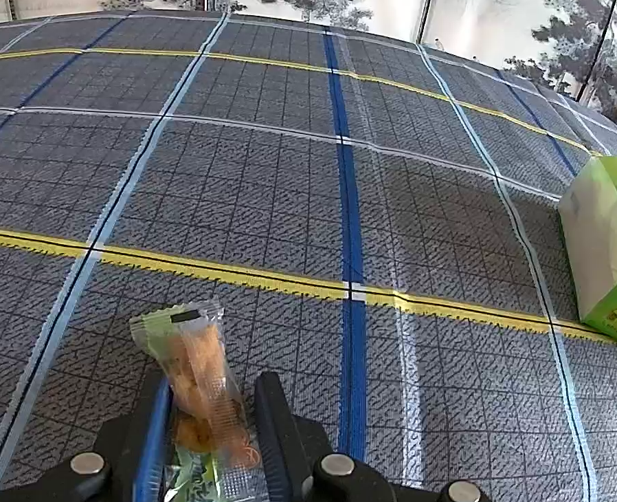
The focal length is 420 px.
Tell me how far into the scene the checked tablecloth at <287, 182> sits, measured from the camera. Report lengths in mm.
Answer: 202 mm.
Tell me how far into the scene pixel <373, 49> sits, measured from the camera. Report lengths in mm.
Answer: 375 mm.
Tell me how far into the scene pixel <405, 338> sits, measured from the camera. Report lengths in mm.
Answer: 152 mm.
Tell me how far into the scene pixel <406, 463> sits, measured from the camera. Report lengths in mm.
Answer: 119 mm.
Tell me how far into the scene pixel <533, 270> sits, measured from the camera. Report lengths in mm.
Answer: 197 mm.
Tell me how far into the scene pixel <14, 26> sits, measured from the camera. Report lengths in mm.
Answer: 345 mm.
